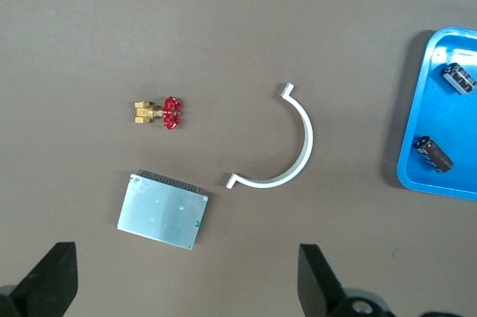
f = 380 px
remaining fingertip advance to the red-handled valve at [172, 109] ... 42.8 cm.
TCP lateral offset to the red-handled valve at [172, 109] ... Left by 5.0 cm.
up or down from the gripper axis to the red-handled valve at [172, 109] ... Up.
